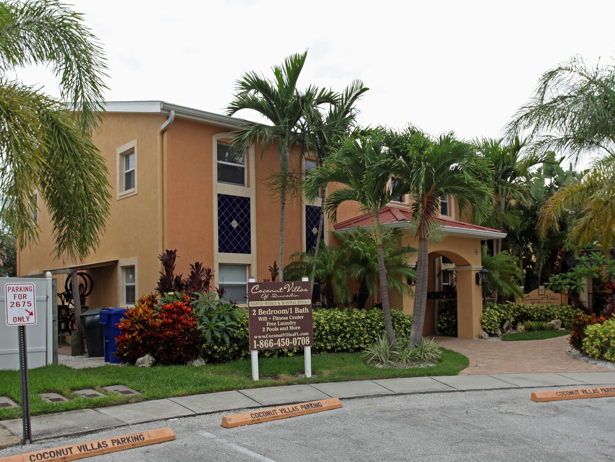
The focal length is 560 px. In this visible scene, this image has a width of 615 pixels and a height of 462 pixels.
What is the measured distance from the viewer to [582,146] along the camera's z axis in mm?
13153

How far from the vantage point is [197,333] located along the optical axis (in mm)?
10953

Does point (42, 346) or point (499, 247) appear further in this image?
point (499, 247)

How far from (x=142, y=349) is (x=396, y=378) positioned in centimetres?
481

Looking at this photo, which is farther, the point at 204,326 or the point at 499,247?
the point at 499,247

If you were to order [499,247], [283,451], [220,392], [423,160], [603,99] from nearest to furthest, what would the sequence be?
[283,451] < [220,392] < [423,160] < [603,99] < [499,247]

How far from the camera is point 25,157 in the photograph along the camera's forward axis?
7492 millimetres

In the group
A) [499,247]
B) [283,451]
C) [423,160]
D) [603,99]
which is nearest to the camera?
[283,451]

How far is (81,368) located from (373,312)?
21.6ft

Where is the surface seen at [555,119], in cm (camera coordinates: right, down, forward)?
(585, -263, 1333)

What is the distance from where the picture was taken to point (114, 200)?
1558cm

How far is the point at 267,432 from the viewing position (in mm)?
6746

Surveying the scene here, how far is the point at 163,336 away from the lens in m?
10.5

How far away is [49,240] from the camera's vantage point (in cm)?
1835

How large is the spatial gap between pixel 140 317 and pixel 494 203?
584 inches

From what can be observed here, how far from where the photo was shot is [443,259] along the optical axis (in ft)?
74.2

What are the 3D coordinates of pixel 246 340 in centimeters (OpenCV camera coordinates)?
(-123, 221, 1143)

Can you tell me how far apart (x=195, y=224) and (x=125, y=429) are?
25.6 feet

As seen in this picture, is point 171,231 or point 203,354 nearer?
point 203,354

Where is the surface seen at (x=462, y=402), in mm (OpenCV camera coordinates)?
(2394, 2630, 8747)

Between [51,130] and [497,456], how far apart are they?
7.89 m

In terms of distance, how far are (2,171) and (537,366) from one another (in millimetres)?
10848

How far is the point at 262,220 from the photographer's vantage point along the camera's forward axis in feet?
50.7
